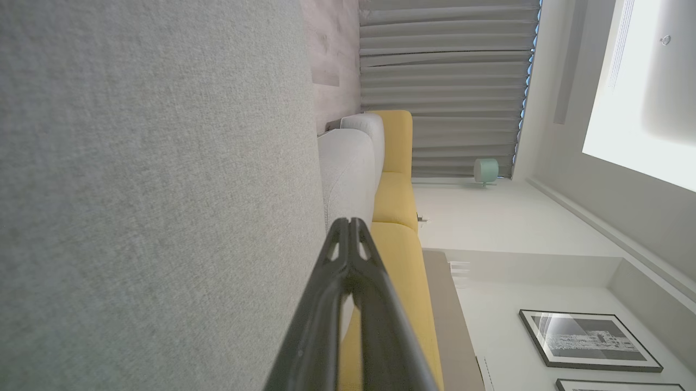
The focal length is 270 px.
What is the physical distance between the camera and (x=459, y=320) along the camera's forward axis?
1.370m

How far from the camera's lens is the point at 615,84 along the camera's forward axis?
2253 mm

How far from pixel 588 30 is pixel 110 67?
12.565 ft

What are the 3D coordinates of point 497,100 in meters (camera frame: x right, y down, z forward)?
(1.851, -1.326, 3.239)

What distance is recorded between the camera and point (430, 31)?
3070mm

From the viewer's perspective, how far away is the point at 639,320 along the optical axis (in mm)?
1618

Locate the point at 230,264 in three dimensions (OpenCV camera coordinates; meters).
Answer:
(-0.079, 0.039, 0.179)

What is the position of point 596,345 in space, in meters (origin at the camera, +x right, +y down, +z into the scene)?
(1.417, 0.792, 1.435)

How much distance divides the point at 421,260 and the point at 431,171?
8.404 feet

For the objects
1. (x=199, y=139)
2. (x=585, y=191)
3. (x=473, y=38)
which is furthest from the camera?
(x=473, y=38)

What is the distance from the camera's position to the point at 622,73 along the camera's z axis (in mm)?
2187

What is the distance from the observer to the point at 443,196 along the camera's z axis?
3060mm

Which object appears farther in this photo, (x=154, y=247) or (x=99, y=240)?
(x=154, y=247)

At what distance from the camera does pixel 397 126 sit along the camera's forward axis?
2.912 metres

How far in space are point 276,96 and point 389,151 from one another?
276.2cm

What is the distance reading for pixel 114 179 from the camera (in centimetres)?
10.7

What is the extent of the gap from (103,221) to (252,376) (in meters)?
0.166

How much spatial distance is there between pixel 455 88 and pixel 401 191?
1883 millimetres

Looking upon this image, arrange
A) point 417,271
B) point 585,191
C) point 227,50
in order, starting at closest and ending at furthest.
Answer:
point 227,50, point 417,271, point 585,191

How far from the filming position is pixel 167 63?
5.10 inches

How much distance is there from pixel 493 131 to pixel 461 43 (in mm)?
1148

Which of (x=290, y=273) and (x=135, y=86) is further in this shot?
(x=290, y=273)

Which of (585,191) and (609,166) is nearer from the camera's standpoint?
(609,166)
